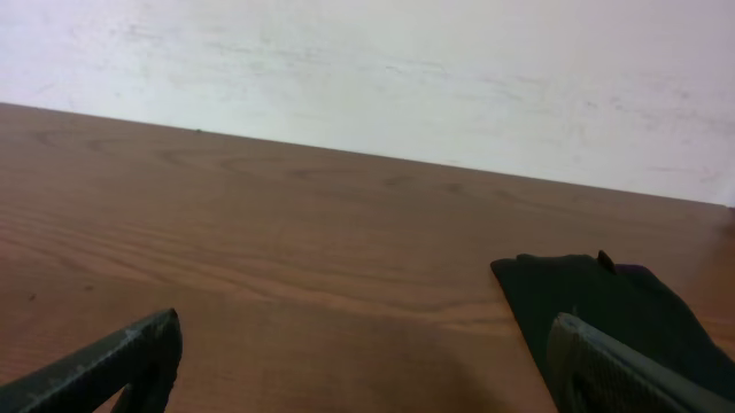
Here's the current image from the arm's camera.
**Question:** Is the surface at (544, 130) located more distant from the camera compared to the surface at (376, 289)?
**Answer:** yes

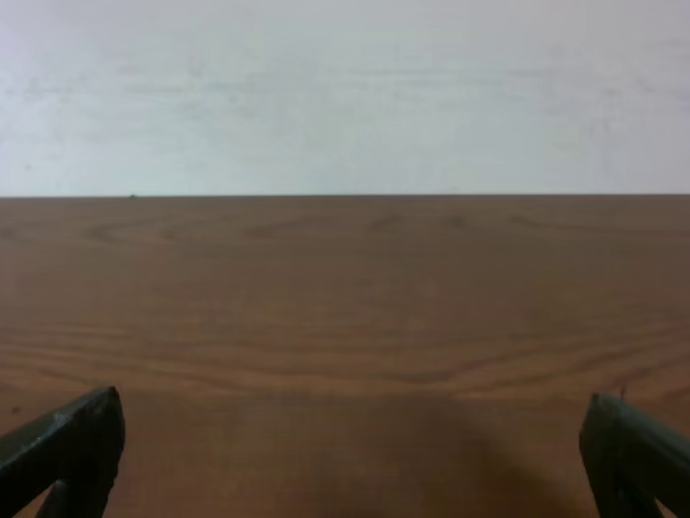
**Question:** Is the surface at (597, 409) located more distant from the camera compared to the surface at (442, 114)?
**Answer:** no

